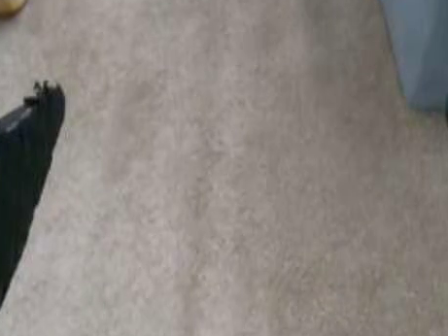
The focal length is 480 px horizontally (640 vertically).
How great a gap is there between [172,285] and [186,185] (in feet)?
0.292

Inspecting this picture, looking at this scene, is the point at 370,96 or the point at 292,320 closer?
the point at 292,320

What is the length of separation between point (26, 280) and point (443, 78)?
465 mm

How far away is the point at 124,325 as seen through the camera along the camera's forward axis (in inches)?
17.50

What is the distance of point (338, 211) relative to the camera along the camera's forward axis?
499 millimetres

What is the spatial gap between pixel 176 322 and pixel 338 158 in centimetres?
22.4

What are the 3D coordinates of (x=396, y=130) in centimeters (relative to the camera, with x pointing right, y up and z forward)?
(20.0, 3.3, 55.0)

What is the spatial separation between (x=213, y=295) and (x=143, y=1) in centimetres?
36.4

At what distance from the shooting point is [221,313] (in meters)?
0.448

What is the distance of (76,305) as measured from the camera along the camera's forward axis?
45.4 cm

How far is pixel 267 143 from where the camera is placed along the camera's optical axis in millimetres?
544

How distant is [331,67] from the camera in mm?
602

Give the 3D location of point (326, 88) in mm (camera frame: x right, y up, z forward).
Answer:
(128, 74, 583)

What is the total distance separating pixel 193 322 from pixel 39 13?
42.3cm

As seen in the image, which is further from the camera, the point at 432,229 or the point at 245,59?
the point at 245,59

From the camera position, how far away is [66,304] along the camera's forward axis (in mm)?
454

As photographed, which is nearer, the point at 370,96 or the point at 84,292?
the point at 84,292

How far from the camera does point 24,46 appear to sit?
2.069 feet

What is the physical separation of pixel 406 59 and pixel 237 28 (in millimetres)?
220

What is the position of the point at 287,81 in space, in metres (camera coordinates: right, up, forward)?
(0.080, 0.082, 0.590)

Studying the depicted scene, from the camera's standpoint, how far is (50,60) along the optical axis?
0.615 metres
